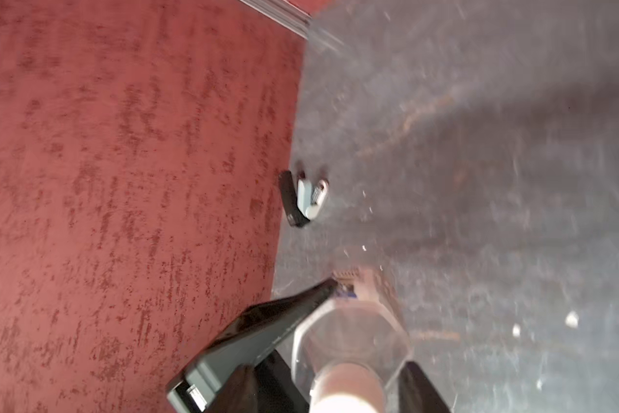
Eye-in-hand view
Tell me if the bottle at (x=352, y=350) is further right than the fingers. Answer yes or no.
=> yes
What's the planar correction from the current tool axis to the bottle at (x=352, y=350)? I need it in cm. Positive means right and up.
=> (1.3, -4.0)
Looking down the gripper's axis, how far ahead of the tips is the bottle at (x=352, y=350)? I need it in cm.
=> 4.4
